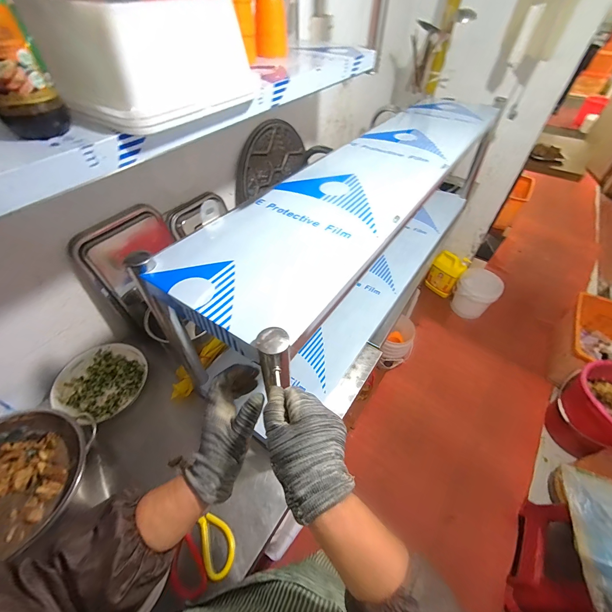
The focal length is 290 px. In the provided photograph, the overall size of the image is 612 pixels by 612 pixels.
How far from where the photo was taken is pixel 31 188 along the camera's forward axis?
1.004 ft

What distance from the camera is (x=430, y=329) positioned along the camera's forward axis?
1.84 m

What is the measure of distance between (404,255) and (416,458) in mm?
938

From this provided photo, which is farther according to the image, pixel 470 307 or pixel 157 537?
pixel 470 307

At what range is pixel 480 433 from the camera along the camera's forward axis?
149.1 centimetres

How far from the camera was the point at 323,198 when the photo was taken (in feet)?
1.95

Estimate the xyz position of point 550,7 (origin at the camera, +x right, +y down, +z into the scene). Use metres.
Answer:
(0.896, -1.097, 1.079)

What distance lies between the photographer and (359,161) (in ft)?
2.38

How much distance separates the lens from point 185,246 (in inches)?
19.54

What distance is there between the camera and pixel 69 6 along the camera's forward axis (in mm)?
298

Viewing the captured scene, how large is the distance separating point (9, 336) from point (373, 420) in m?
1.39

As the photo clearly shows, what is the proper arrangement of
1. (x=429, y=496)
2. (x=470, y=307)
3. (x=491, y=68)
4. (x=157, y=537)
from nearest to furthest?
(x=157, y=537)
(x=429, y=496)
(x=491, y=68)
(x=470, y=307)

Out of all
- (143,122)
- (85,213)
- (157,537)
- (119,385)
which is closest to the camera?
(157,537)

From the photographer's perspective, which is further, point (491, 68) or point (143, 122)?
point (491, 68)

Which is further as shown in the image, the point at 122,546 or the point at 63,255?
the point at 63,255

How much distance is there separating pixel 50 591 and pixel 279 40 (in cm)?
96.2

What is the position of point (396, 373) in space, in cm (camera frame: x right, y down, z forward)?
(54.9, 41.1, 178.4)

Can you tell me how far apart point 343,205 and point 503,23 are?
1.47m

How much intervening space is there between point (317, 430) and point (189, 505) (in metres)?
0.19

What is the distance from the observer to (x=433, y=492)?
1242 mm

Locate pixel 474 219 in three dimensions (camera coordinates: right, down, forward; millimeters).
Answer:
(1059, -544, 1850)

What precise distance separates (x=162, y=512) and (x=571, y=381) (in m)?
1.83

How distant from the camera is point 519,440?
1.44 m
